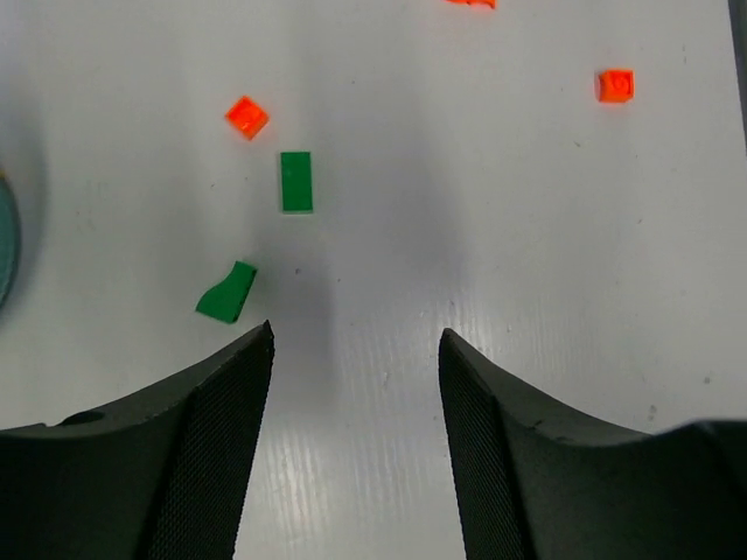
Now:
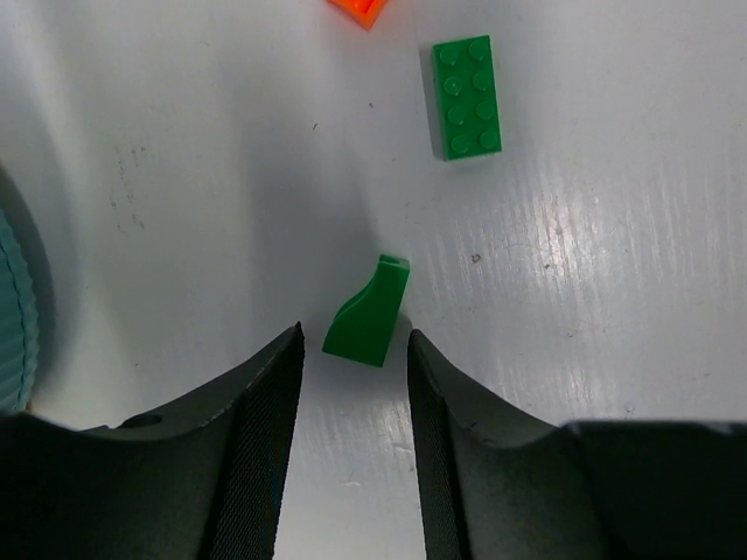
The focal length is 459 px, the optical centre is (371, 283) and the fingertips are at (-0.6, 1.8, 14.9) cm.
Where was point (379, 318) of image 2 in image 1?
[233, 296]
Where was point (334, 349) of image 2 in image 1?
[202, 310]
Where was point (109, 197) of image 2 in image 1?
[75, 208]
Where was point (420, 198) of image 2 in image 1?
[267, 232]
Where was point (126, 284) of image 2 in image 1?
[74, 261]
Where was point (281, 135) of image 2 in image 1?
[191, 188]
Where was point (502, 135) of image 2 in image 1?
[314, 203]
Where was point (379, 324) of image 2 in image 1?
[233, 299]
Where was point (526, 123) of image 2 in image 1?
[330, 199]
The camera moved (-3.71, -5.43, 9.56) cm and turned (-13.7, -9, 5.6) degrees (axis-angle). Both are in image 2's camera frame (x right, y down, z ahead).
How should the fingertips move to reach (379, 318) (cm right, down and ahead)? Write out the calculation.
In image 1: (233, 296)
Lens distortion: small
Corrected for the turn = (233, 296) rotated by (13.7, 9, -5.6) degrees = (304, 196)
Parallax in y = 196 - 318 = -122 px
Pixels from centre = 196 - 283 = -87 px
Depth = (focal length * move down - pixels from centre * move ahead) / parallax = (459 * (-5.43) - (-87) * 9.56) / (-122) = (-2492.37 - (-831.72)) / (-122) = -1660.65 / (-122) = 13.6 cm
Right of the camera = (x - centre x) * depth / focal length = (379 - 371) * 13.6 / 459 = 0.2 cm
Down from the camera = (y - centre y) * depth / focal length = (318 - 283) * 13.6 / 459 = 1.0 cm
From the fingertips = (right, down, depth) - fingertips = (0.2, 1.0, 13.6) - (-0.6, 1.8, 14.9) = (0.8, -0.8, -1.3) cm
If I closed now, would that point be between the fingertips? maybe
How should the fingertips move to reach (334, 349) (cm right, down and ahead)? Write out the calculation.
In image 1: (202, 310)
Lens distortion: small
Corrected for the turn = (202, 310) rotated by (13.7, 9, -5.6) degrees = (277, 213)
Parallax in y = 213 - 349 = -136 px
Pixels from centre = 213 - 283 = -70 px
Depth = (focal length * move down - pixels from centre * move ahead) / parallax = (459 * (-5.43) - (-70) * 9.56) / (-136) = (-2492.37 - (-669.2)) / (-136) = -1823.17 / (-136) = 13.4 cm
Right of the camera = (x - centre x) * depth / focal length = (334 - 371) * 13.4 / 459 = -1.1 cm
Down from the camera = (y - centre y) * depth / focal length = (349 - 283) * 13.4 / 459 = 1.9 cm
From the fingertips = (right, down, depth) - fingertips = (-1.1, 1.9, 13.4) - (-0.6, 1.8, 14.9) = (-0.5, 0.1, -1.5) cm
If I closed now, would that point be between the fingertips? maybe
